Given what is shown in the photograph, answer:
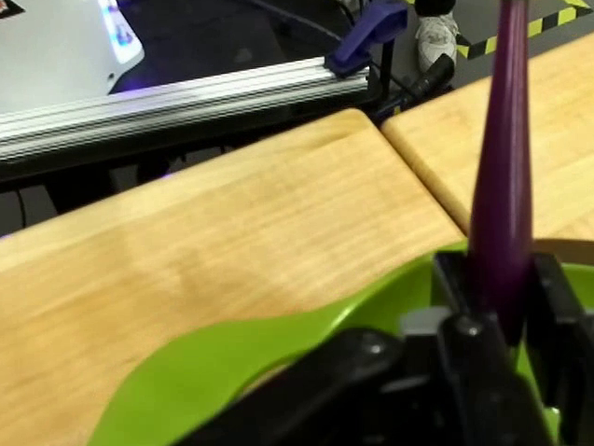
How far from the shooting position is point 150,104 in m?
0.57

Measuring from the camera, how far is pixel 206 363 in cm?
17.8

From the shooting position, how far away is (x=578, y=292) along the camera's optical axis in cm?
19.9

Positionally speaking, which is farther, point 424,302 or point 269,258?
point 269,258

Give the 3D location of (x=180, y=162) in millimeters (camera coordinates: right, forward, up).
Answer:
(-99, 609, 52)

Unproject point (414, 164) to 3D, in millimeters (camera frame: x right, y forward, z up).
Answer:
(58, 330, 29)

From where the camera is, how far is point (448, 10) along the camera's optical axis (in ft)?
6.03

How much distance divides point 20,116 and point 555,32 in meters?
1.63

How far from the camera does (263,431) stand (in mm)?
98

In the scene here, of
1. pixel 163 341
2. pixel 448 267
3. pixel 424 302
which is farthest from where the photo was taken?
pixel 163 341

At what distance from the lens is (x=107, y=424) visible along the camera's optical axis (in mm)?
174

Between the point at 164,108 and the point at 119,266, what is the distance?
296 millimetres

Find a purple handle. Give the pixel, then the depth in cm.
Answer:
[506, 146], 14.7 cm

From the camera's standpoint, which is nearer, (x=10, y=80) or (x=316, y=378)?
(x=316, y=378)

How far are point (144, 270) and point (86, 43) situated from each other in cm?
34.7

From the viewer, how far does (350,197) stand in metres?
0.32

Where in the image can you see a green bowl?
[172,398]

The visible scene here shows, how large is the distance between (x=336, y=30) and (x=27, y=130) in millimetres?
289

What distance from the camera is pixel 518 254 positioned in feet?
0.49
